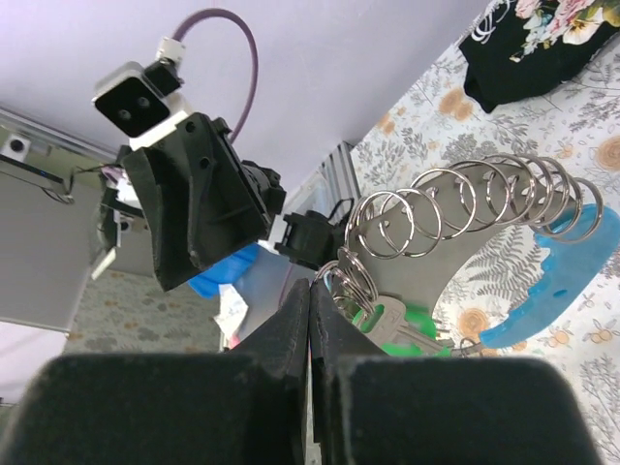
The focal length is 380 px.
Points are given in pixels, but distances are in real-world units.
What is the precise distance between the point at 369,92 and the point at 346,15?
0.160 metres

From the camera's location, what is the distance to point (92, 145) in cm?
79.9

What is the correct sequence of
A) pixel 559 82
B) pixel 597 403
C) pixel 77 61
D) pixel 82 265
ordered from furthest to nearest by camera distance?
1. pixel 82 265
2. pixel 77 61
3. pixel 559 82
4. pixel 597 403

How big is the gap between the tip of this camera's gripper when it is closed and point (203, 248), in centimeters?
9.4

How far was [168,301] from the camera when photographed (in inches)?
95.63

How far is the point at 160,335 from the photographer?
2257 mm

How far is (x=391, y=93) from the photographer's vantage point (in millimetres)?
787

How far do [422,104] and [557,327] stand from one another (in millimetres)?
443

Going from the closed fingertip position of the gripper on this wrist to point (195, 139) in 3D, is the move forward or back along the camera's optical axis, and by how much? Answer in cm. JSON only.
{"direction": "forward", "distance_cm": 11.2}

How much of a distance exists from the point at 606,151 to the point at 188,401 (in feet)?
1.622

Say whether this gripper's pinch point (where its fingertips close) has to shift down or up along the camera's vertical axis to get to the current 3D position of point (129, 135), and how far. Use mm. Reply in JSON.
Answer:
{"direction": "up", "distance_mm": 98}

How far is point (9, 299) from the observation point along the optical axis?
2012 millimetres

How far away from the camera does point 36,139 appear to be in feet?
2.489

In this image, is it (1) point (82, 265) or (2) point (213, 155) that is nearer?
(2) point (213, 155)

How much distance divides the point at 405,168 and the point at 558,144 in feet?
0.816

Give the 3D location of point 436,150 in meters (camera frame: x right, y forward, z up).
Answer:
(0.197, 0.607, 0.138)

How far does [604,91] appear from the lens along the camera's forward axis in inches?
16.45

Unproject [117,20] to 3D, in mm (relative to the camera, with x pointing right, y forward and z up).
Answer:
(-328, 629, 362)

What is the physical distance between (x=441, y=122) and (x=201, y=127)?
1.542 feet

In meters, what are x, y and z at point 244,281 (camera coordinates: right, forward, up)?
(-0.189, 1.046, -0.123)

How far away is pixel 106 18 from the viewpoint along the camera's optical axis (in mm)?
625

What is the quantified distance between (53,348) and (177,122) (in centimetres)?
235.9

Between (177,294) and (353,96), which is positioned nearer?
(353,96)

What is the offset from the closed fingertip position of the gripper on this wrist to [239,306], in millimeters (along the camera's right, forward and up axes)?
(-191, 841, -163)

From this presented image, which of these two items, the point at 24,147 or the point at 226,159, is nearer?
the point at 226,159

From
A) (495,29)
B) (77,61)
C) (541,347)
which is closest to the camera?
(541,347)

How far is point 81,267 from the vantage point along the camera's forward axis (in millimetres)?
2299
